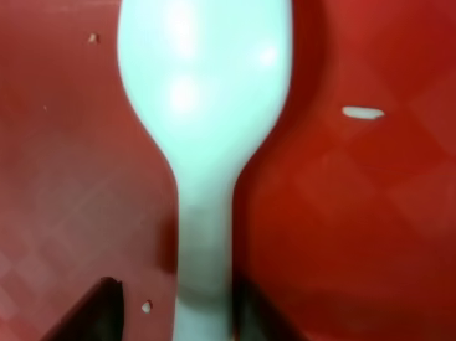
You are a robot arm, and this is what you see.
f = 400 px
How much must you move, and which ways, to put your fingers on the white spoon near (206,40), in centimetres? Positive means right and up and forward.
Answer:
[+0.5, +6.0, -0.4]
